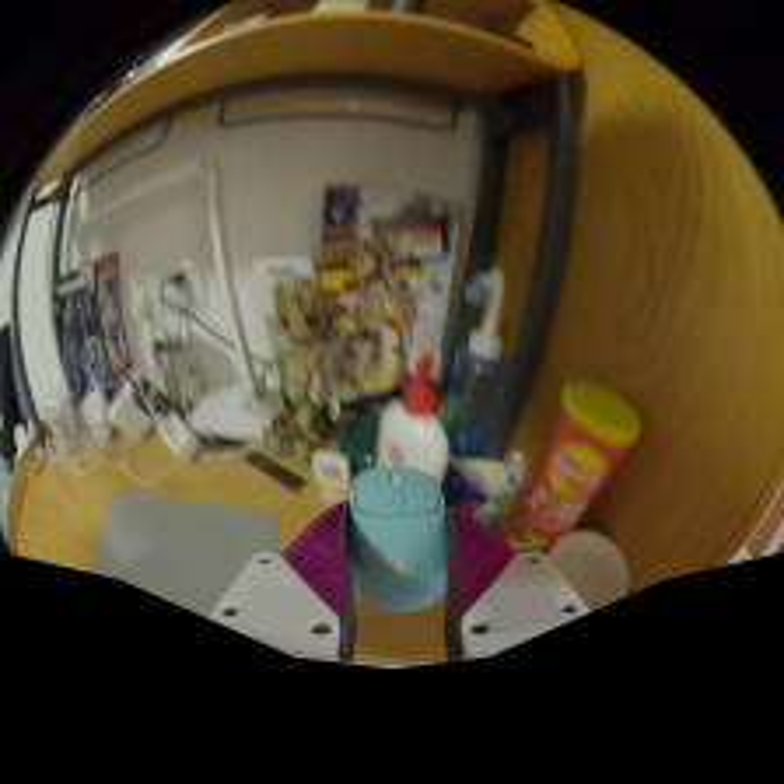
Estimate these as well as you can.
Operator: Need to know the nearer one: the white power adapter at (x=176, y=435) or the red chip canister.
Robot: The red chip canister
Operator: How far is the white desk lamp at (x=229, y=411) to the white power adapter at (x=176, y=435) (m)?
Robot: 0.105 meters
